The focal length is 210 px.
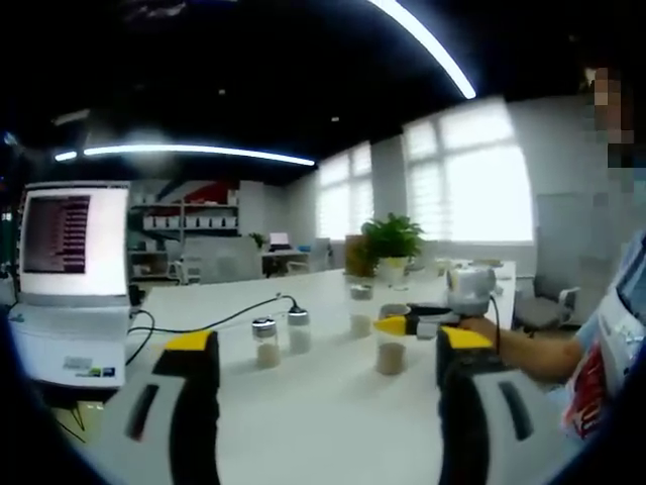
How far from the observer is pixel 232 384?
0.268 metres

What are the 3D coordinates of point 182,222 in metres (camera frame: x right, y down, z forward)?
(-3.398, -0.387, 4.018)

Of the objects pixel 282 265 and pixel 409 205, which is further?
pixel 282 265

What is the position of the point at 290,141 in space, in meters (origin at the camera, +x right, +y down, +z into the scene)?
(-0.751, -1.902, 3.756)

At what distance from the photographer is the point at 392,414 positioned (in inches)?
8.21

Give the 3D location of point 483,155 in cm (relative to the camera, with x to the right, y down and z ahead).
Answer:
(183.4, -99.6, 183.6)

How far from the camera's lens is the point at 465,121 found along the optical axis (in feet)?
6.359

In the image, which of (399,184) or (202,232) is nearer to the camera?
(399,184)

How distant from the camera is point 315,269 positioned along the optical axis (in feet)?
9.076

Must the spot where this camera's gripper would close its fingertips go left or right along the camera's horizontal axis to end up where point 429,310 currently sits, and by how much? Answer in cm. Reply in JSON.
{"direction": "right", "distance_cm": 18.1}

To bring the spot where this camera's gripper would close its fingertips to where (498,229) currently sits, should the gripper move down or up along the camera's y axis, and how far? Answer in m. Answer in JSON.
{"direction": "up", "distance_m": 0.158}

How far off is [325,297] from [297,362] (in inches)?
18.63

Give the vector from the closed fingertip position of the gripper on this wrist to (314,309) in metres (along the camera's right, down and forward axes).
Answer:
(-0.046, 0.189, 0.567)

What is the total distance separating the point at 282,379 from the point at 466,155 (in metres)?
2.787

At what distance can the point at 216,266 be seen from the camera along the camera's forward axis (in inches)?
54.25

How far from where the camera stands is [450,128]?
213.5cm

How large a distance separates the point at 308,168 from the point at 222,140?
222.1 cm

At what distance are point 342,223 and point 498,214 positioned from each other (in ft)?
9.100

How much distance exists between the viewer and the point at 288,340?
1.519 feet

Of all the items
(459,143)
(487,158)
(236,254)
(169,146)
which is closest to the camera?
(236,254)

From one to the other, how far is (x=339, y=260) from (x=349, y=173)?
1677 mm

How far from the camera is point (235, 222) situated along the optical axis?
4889mm

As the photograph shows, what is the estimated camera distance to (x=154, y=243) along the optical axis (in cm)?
366.0

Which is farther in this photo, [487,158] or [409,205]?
[409,205]

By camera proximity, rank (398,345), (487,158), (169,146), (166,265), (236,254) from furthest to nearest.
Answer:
(166,265), (169,146), (487,158), (236,254), (398,345)

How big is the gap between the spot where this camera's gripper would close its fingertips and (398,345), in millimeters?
256

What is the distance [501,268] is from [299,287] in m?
1.421
